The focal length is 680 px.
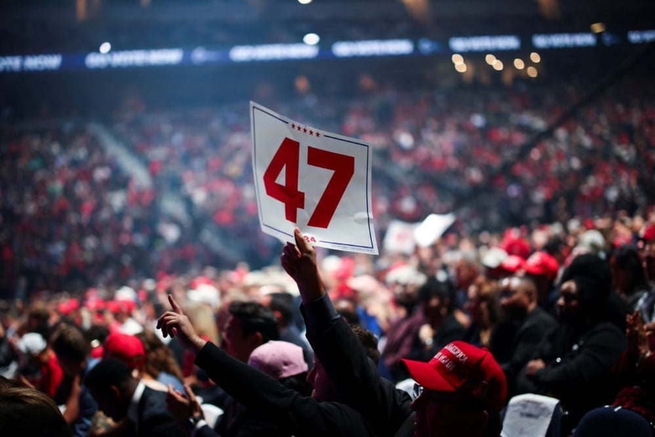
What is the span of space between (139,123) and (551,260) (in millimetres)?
23216

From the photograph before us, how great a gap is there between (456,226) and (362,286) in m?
8.08

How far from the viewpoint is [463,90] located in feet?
97.2

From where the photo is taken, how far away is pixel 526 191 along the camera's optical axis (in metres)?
17.4

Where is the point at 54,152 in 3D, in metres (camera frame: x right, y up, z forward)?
(-9.34, 2.26, 23.22)

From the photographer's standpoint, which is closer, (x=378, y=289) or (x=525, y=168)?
(x=378, y=289)

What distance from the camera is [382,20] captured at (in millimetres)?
28734

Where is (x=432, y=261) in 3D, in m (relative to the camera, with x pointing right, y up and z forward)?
(1.64, -0.67, 10.61)

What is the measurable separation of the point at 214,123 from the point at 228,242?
305 inches

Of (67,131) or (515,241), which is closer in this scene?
(515,241)

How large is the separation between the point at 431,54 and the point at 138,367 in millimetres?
25720

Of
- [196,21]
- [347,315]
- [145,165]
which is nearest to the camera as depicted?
[347,315]

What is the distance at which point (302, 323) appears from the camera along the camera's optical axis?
591 centimetres

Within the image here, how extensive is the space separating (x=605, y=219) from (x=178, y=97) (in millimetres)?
23579

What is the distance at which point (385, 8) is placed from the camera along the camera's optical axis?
2953 cm

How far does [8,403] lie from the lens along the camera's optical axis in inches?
73.3

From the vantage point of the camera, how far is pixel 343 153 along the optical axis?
7.64ft

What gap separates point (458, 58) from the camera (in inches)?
1166

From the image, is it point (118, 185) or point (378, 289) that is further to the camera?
point (118, 185)

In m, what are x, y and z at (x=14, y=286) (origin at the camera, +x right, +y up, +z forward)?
(-7.95, -1.72, 17.20)

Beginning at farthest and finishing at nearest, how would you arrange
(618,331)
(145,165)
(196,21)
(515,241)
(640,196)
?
(196,21)
(145,165)
(640,196)
(515,241)
(618,331)

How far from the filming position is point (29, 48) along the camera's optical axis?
24406 millimetres

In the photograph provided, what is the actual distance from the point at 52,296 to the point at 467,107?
18129mm
